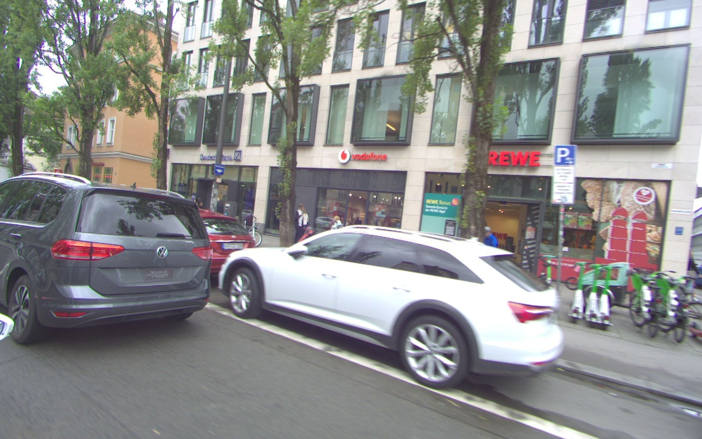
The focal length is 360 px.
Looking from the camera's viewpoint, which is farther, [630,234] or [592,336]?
[630,234]

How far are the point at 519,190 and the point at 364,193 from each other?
8.37m

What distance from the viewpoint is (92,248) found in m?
3.09

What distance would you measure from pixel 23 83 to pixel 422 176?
35.1 meters

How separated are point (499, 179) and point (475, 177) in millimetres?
6996

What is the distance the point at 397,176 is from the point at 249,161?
9.89 m

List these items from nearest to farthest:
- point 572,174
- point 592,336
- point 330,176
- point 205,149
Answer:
1. point 592,336
2. point 572,174
3. point 330,176
4. point 205,149

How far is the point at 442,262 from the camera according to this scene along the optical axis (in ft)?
12.6

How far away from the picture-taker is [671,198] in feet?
40.0

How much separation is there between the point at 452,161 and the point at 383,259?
12.9 metres

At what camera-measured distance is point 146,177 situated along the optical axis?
34.6 m

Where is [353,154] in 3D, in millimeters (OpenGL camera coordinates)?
(42, 3652, -18397)

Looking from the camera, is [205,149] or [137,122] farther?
[137,122]

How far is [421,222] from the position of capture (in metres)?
16.6

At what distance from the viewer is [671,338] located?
679 cm

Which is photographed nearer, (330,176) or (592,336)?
(592,336)

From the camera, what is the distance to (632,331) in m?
7.06

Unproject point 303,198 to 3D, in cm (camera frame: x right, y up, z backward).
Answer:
(-275, 166, -2019)

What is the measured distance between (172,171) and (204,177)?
450cm

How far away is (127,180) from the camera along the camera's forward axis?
110 ft

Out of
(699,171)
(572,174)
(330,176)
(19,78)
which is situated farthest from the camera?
(19,78)

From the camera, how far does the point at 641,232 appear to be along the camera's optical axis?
1270 centimetres

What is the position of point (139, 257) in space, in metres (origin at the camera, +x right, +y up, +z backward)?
(-1.98, -0.25, -3.36)
